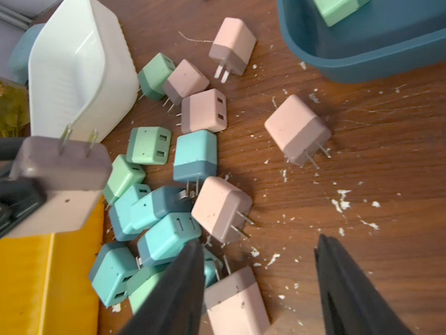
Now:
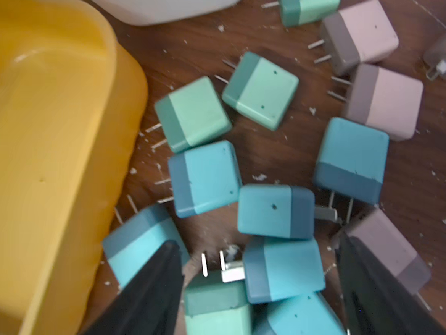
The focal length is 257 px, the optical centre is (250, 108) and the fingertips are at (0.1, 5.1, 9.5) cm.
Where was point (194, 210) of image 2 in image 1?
[123, 232]
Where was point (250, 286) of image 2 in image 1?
[142, 258]
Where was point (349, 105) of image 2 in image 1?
[182, 126]
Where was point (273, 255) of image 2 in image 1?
[149, 234]
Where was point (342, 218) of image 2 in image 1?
[194, 193]
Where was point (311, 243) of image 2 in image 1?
[166, 216]
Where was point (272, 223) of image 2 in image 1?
[146, 215]
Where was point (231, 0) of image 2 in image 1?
[128, 105]
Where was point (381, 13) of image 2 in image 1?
[187, 65]
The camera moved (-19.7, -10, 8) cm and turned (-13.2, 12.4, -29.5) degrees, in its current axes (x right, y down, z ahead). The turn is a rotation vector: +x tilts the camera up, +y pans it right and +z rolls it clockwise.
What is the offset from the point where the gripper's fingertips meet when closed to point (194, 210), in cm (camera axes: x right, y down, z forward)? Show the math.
In image 1: (123, 232)
Lens distortion: small
Corrected for the turn = (123, 232) rotated by (13.2, -12.4, 29.5) degrees = (19, 82)
Parallax in x = 19 - 194 = -175 px
Pixels from centre = 19 - 250 = -231 px
Depth = (focal length × move right - pixels from centre × move ahead) / parallax = (257 × (-19.7) - (-231) × 8) / (-175) = (-5062.9 - (-1848)) / (-175) = -3214.9 / (-175) = 18.4 cm
Right of the camera ≈ -4.0 cm
Down from the camera ≈ 6.8 cm
From the fingertips = (right, down, depth) - fingertips = (-4.0, 6.8, 18.4) - (0.1, 5.1, 9.5) = (-4.1, 1.7, 8.9) cm
If I closed now, would that point be between the fingertips? no
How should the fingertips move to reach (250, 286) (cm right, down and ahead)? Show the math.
In image 1: (142, 258)
Lens distortion: small
Corrected for the turn = (142, 258) rotated by (13.2, -12.4, 29.5) degrees = (31, 116)
Parallax in x = 31 - 250 = -219 px
Pixels from centre = 31 - 250 = -219 px
Depth = (focal length × move right - pixels from centre × move ahead) / parallax = (257 × (-19.7) - (-219) × 8) / (-219) = (-5062.9 - (-1752)) / (-219) = -3310.9 / (-219) = 15.1 cm
Right of the camera ≈ 0.0 cm
Down from the camera ≈ 9.8 cm
From the fingertips = (right, down, depth) - fingertips = (0.0, 9.8, 15.1) - (0.1, 5.1, 9.5) = (-0.1, 4.7, 5.6) cm
If I closed now, would that point be between the fingertips? no
